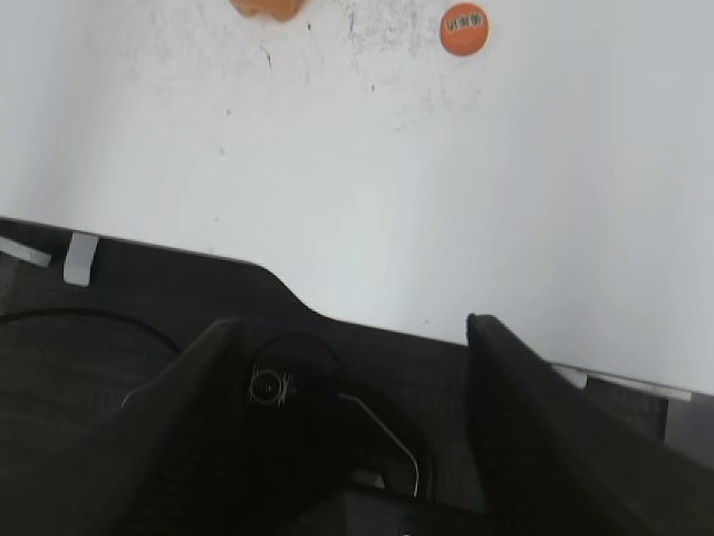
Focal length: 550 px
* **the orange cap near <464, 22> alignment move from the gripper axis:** 7.1 cm to the right, 5.9 cm up
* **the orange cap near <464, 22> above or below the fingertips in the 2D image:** above
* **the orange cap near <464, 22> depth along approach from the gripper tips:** 25.5 cm
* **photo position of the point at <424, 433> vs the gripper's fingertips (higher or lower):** lower
